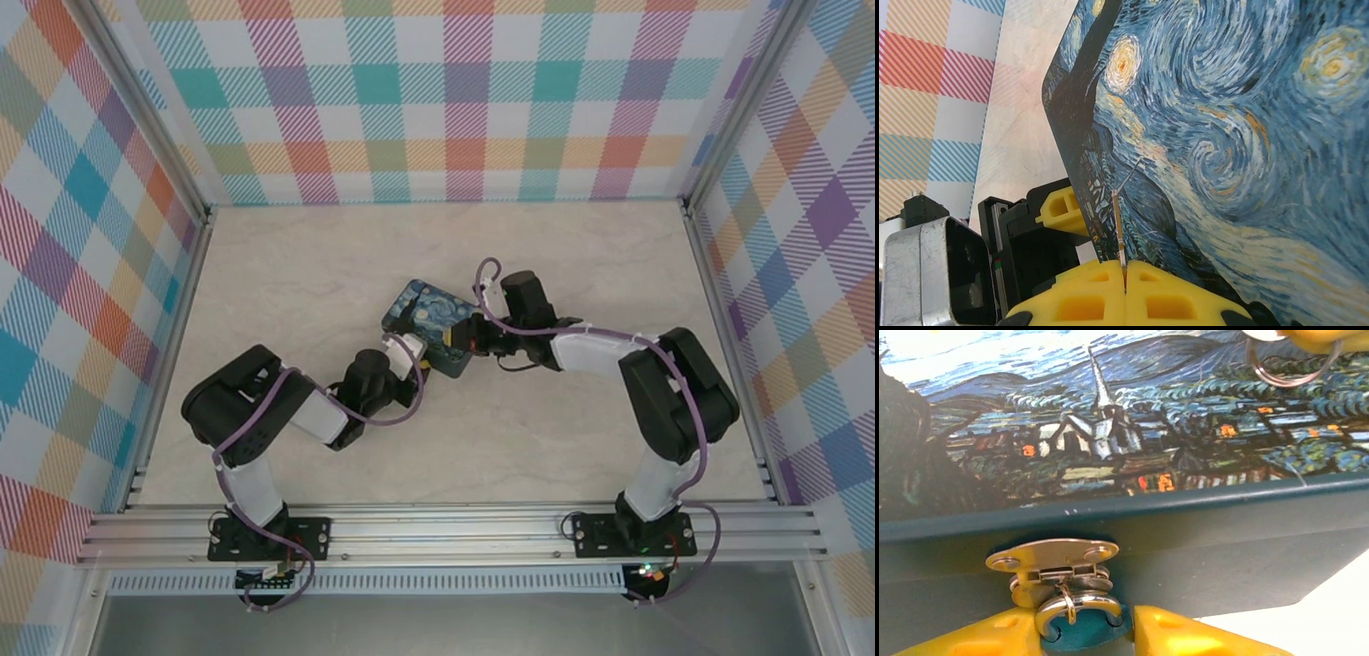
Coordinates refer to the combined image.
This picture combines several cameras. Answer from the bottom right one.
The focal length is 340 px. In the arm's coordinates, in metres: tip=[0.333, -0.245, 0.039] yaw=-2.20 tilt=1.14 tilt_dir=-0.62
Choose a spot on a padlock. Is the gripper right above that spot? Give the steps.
Padlock: pixel (1086, 652)
Spot straight below the gripper: (1087, 624)
Error right in the image ~ 0.000 m
Error up in the image ~ -0.006 m
Image right, in the arm's axes = (cos(yaw), sin(yaw)) = (cos(-2.20), sin(-2.20)) = (-0.589, -0.808)
Image up, in the arm's axes = (-sin(yaw), cos(yaw)) = (0.808, -0.589)
Move = error right * image right + error up * image up = 0.000 * (-0.589, -0.808) + (-0.006) * (0.808, -0.589) = (-0.005, 0.004) m
Goal = tip + move = (0.333, -0.245) + (-0.005, 0.004) = (0.328, -0.241) m
Length of the move = sqrt((-0.005)**2 + 0.004**2) = 0.006 m
Lined up (within 0.02 m)? 0.006 < 0.02, so yes
